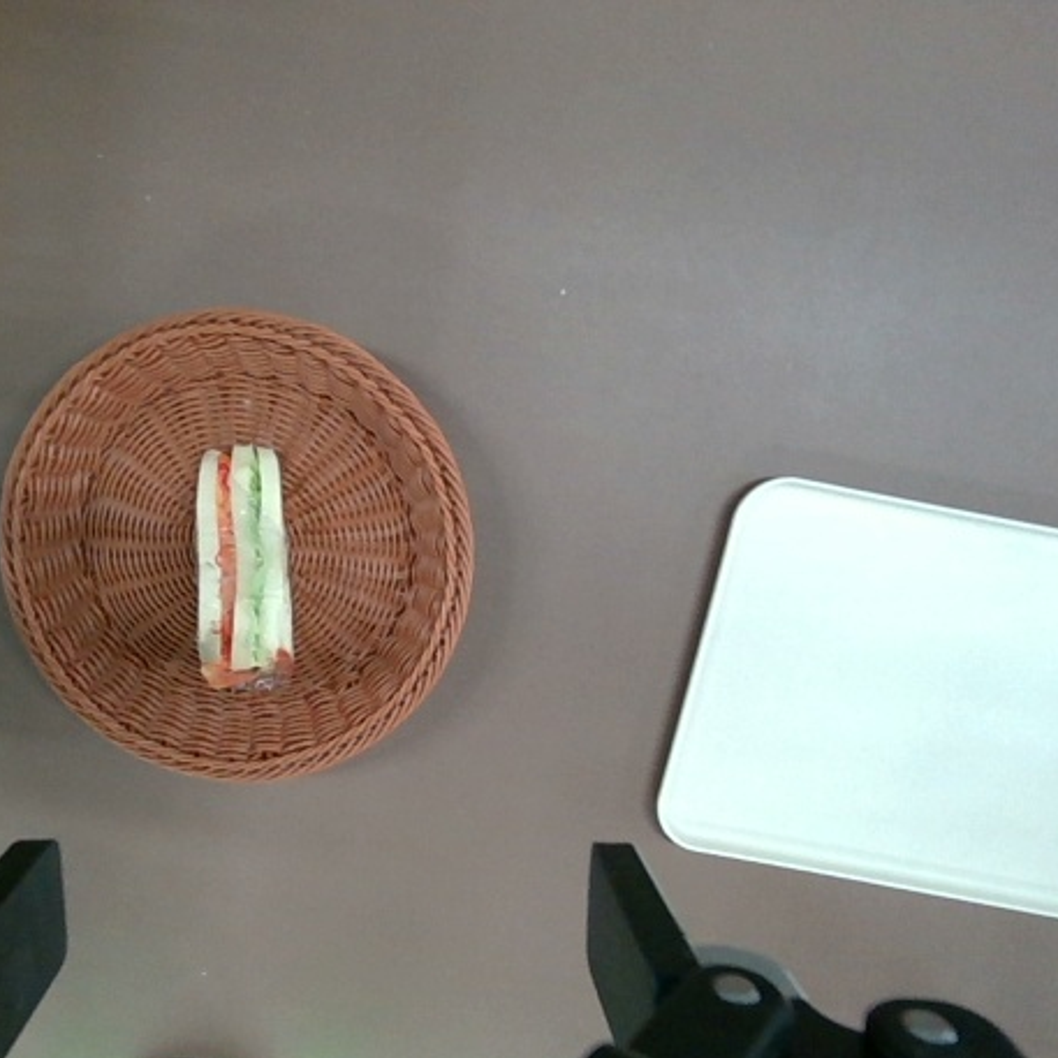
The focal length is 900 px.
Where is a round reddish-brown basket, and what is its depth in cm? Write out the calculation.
Pixel: (91, 672)
Endpoints: (236, 311), (236, 779)
Size in pixels = 779 - 311 = 468 px
Physical size ~ 29.0 cm
Depth = focal length * physical size / size in pixels = 900 * 29.0 / 468 = 55.8 cm
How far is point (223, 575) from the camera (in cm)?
51.0
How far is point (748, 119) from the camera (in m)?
0.54
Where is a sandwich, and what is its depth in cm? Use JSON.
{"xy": [239, 568], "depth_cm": 51.1}
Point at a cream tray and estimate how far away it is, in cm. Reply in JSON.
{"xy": [913, 698], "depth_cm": 60.4}
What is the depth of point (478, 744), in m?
0.62
